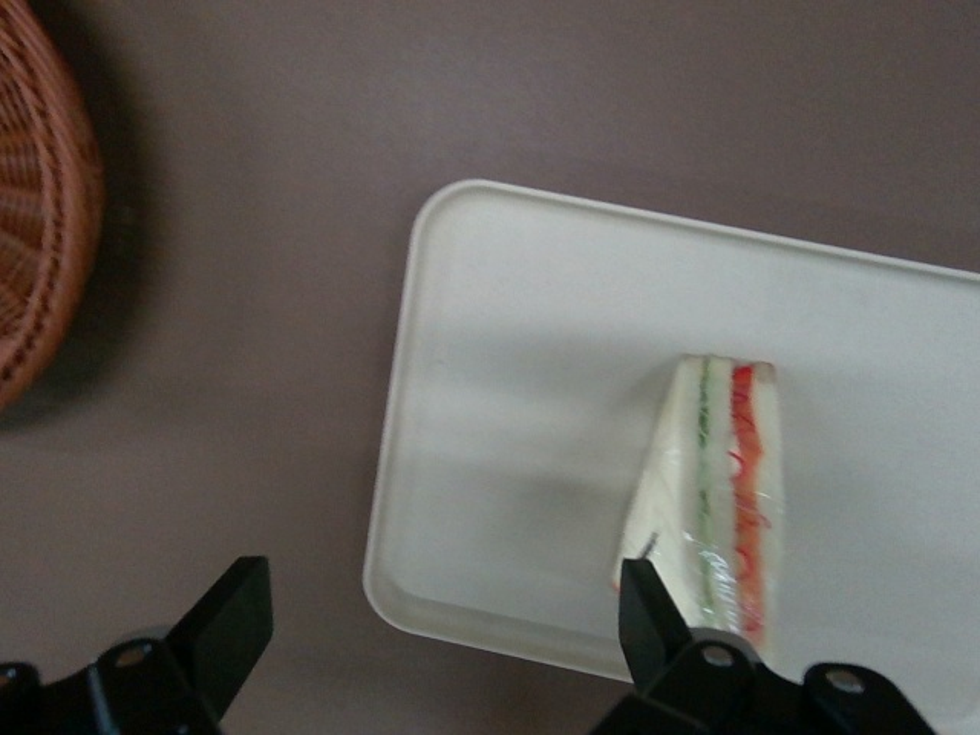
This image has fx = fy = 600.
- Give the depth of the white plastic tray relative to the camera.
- It's 317 mm away.
